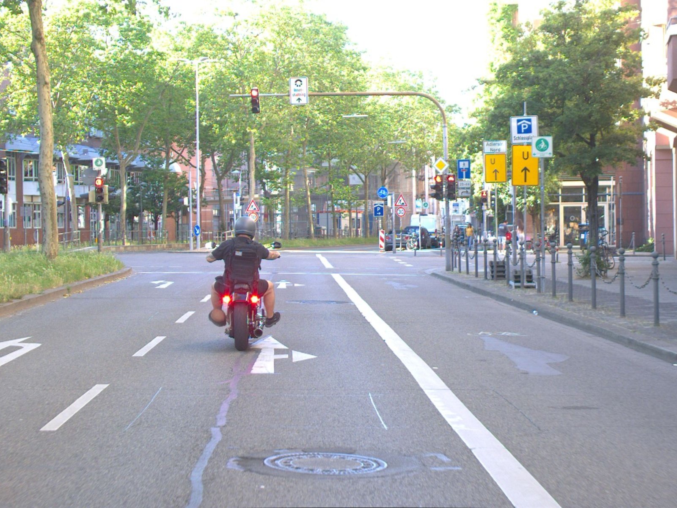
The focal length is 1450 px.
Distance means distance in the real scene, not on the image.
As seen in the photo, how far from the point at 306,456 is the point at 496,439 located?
5.45 ft

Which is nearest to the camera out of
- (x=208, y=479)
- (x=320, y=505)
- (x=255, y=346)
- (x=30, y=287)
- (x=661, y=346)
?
(x=320, y=505)

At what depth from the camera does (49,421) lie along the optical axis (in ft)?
37.9

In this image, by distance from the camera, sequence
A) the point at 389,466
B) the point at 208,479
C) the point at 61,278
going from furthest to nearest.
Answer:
the point at 61,278 → the point at 389,466 → the point at 208,479

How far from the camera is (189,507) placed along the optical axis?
8069 mm

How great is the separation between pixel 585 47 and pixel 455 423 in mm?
26210

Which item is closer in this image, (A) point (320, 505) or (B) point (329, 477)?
(A) point (320, 505)

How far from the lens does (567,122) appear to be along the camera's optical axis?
36319mm

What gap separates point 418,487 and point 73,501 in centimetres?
205

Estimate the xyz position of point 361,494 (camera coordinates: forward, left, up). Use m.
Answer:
(8.47, -0.14, -1.39)

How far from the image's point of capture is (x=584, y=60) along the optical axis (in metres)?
35.2

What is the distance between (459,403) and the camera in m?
12.8

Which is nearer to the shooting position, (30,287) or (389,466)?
(389,466)

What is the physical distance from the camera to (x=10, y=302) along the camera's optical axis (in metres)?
25.2

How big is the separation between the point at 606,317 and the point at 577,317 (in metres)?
0.57

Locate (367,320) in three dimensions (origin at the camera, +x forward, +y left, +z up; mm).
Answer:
(24602, -497, -1120)

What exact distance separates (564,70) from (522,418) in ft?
84.9

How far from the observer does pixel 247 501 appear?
8.24 metres

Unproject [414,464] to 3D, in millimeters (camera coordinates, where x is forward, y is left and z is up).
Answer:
(9571, -497, -1382)

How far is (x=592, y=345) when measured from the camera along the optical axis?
19.3 meters

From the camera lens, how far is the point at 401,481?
356 inches

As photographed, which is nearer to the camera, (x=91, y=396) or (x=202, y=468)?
(x=202, y=468)

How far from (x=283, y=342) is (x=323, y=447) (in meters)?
9.31
